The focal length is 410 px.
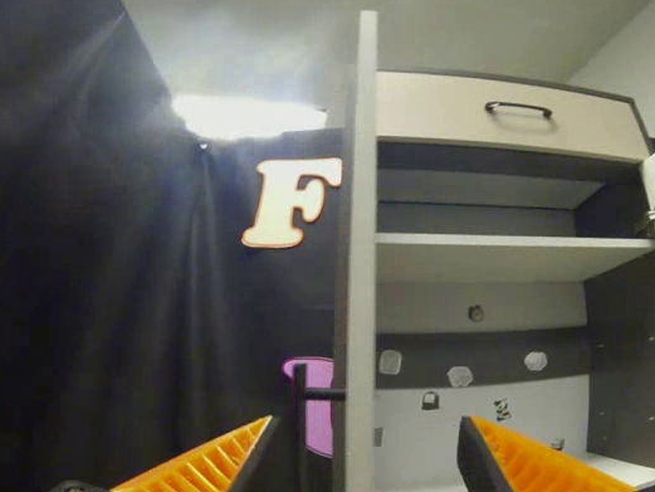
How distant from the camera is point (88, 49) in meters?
0.561

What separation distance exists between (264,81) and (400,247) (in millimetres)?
1970

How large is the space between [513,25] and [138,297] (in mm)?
2061

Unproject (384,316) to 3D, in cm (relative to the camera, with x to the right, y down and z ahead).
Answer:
(10.7, 15.4, 75.3)

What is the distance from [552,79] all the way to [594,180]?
192.1cm

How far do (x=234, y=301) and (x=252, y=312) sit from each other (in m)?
0.055

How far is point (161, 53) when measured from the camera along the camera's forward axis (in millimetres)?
1818

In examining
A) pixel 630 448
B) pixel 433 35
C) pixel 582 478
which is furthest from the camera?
pixel 433 35

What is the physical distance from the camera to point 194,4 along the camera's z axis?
59.24 inches

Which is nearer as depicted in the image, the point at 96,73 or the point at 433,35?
the point at 96,73

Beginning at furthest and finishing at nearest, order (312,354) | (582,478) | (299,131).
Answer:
(299,131) > (312,354) > (582,478)

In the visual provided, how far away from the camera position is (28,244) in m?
0.496

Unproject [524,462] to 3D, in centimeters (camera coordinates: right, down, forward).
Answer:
(5.7, 7.5, 9.4)

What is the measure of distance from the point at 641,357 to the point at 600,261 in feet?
0.689

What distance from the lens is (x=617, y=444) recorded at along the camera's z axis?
1.693ft

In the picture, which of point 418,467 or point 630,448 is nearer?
point 630,448

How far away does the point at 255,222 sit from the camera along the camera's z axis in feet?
3.419

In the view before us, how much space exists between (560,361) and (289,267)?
674 millimetres

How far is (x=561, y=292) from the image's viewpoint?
2.407 ft

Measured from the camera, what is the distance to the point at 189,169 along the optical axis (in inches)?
42.05

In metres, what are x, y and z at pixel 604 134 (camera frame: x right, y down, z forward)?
(0.438, -0.206, 0.510)

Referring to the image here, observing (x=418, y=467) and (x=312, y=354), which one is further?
(x=312, y=354)

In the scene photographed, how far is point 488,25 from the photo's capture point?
5.263 feet
